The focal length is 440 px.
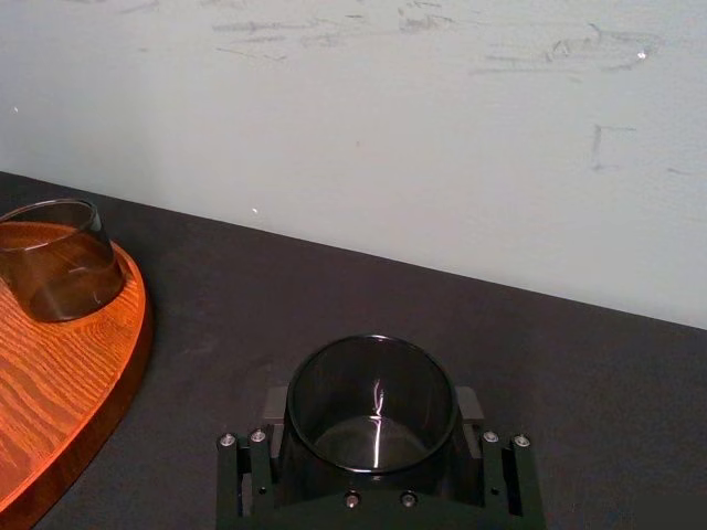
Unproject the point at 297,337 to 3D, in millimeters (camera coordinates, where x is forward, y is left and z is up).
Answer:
(285, 38, -43)

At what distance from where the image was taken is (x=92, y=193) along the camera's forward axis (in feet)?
1.60

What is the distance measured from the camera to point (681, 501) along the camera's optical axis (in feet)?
0.63

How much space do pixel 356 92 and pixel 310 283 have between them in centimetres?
14.3

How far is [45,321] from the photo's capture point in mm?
294

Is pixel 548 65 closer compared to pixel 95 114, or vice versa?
pixel 548 65

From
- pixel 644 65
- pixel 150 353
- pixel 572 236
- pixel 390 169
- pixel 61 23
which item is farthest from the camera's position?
pixel 61 23

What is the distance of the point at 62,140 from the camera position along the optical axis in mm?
464

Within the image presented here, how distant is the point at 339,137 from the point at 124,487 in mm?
258

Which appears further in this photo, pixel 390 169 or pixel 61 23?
pixel 61 23

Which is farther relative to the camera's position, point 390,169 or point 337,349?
point 390,169

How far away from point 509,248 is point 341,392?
0.624ft

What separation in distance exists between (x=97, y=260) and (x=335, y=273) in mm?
167

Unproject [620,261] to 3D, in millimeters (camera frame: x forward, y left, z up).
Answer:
(294, -180, 7)

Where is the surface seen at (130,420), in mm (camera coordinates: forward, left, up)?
(233, 121, -80)

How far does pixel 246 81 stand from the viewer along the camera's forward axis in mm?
335

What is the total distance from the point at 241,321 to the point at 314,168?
0.452ft

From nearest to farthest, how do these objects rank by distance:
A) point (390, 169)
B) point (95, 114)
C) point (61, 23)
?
point (390, 169), point (61, 23), point (95, 114)

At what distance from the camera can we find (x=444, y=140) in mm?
299

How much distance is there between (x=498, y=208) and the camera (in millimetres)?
309

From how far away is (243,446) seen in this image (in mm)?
150

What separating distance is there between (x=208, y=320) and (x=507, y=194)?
225 mm

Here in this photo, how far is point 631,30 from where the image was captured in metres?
0.23
